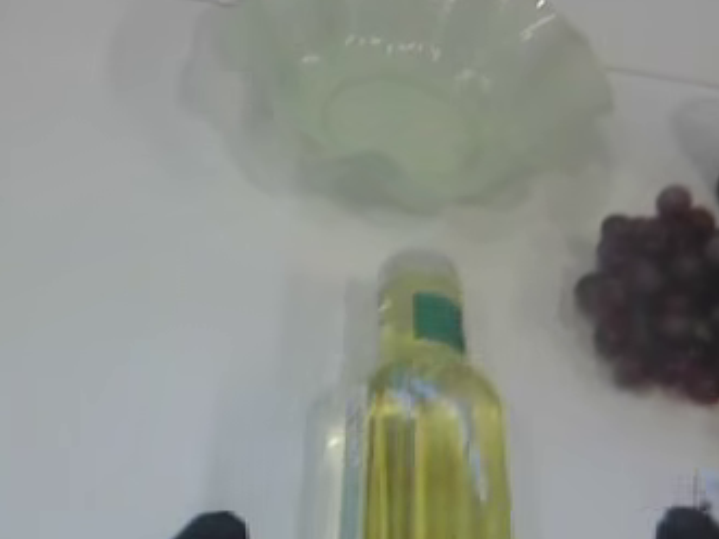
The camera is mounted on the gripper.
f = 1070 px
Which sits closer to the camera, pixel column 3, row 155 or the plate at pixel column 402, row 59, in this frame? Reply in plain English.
That's pixel column 3, row 155.
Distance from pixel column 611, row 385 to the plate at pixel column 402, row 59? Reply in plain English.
About 0.246 m, straight-line.
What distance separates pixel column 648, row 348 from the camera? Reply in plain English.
Depth: 0.509 m.
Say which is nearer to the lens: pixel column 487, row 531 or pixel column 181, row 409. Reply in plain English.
It's pixel column 487, row 531.
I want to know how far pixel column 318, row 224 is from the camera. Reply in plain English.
Roughly 0.552 m.
